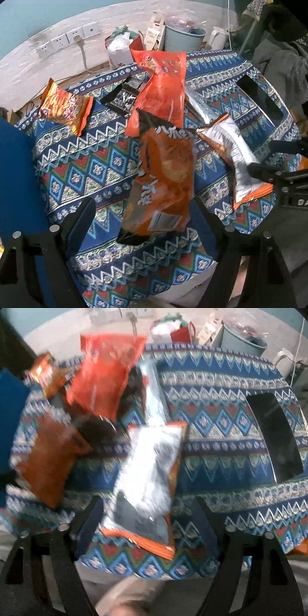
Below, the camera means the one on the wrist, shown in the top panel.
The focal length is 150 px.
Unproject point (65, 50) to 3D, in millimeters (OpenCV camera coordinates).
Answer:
(-442, -552, 509)

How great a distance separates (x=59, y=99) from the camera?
0.579ft

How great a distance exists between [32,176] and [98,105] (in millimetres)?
173

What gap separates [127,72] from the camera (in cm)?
25.9

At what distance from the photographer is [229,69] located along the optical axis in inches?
12.57

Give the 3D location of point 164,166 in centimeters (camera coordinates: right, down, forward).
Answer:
(1.1, 1.2, 14.6)

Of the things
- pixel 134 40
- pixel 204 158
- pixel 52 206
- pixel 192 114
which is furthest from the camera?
pixel 134 40

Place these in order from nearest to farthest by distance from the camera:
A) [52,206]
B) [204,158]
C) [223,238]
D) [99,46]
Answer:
[223,238] → [52,206] → [204,158] → [99,46]

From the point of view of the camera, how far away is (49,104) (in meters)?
0.17

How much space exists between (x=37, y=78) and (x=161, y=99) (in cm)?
82.3

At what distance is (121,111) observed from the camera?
0.22 meters

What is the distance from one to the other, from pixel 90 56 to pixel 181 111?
2.485 feet

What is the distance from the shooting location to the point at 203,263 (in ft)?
0.51

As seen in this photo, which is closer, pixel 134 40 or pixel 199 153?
pixel 199 153

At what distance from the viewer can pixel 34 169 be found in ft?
0.62

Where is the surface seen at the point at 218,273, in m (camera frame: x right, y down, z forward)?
(0.029, 0.049, 0.040)

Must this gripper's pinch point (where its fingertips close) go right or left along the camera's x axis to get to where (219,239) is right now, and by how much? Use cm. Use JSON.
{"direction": "right", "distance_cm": 4.8}

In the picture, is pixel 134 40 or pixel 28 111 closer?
pixel 134 40

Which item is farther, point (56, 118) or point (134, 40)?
point (134, 40)

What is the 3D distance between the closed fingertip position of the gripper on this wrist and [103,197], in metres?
0.09

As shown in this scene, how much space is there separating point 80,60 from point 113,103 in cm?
70.2

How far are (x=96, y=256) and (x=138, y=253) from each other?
59mm

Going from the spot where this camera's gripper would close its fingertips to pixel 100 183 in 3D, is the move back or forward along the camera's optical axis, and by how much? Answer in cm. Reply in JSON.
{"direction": "forward", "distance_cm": 7.1}

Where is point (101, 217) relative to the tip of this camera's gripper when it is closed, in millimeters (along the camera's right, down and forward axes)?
(-61, 48, 51)

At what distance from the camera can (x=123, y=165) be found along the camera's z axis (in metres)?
0.22

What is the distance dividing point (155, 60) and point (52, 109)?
0.16 m

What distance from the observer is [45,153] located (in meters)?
0.19
